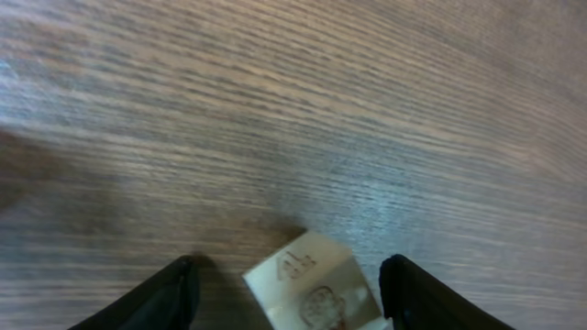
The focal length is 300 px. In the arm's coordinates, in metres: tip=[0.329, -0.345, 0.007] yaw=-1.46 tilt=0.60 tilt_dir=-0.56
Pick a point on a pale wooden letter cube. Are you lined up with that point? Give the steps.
Pale wooden letter cube: pixel (312, 289)
Spot straight below the gripper: (291, 271)
Error right in the image ≈ 0.003 m
Error up in the image ≈ -0.003 m
Image right, in the arm's axes = (cos(yaw), sin(yaw)) = (cos(-1.46), sin(-1.46)) = (0.111, -0.994)
Image up, in the arm's axes = (-sin(yaw), cos(yaw)) = (0.994, 0.111)
Move = error right * image right + error up * image up = 0.003 * (0.111, -0.994) + (-0.003) * (0.994, 0.111) = (-0.003, -0.003) m
Target = tip + move = (0.329, -0.345) + (-0.003, -0.003) = (0.326, -0.348) m
Distance to move = sqrt((-0.003)^2 + (-0.003)^2) = 0.004 m
Lined up (within 0.02 m)? 0.004 < 0.02, so yes
